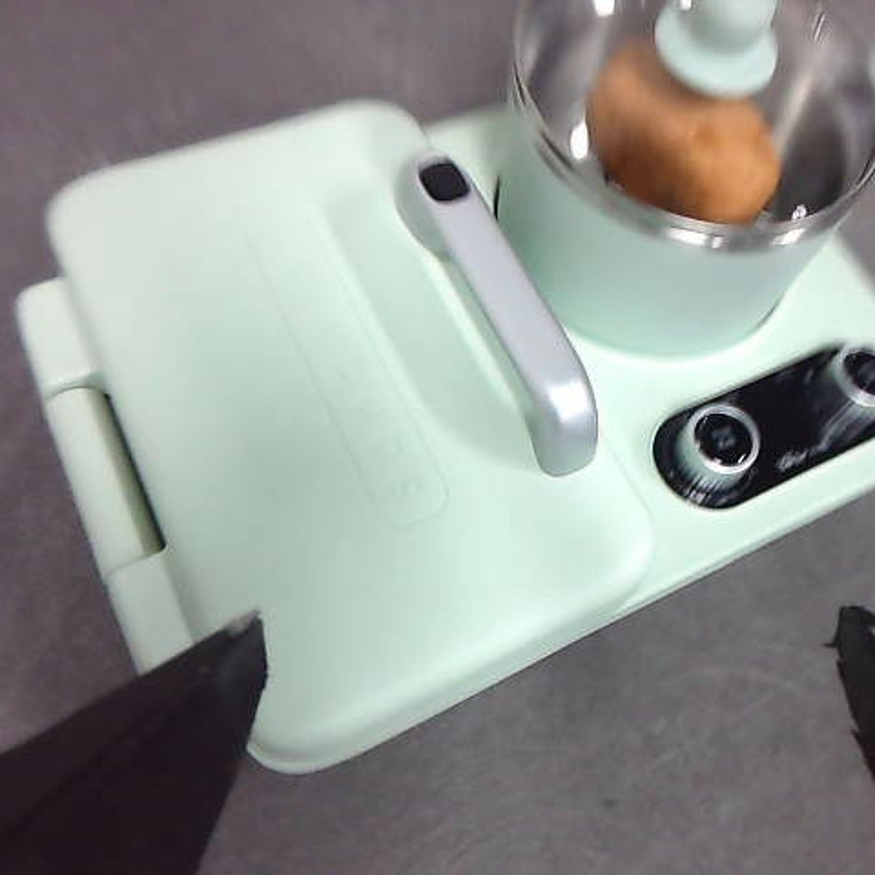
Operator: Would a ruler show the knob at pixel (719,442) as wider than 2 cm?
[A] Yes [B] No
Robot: A
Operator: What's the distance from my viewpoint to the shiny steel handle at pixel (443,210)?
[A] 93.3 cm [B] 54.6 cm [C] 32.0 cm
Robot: C
